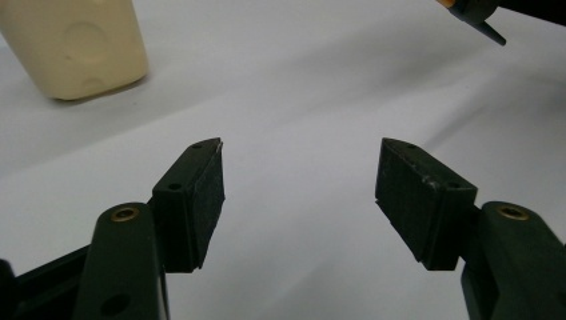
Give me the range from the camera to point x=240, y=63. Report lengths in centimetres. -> 28.4
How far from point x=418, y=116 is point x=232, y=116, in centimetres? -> 15.7
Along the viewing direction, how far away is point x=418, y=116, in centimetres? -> 24.8
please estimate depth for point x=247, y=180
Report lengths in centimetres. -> 18.7
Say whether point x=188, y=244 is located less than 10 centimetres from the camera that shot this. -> yes
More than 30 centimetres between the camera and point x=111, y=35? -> no
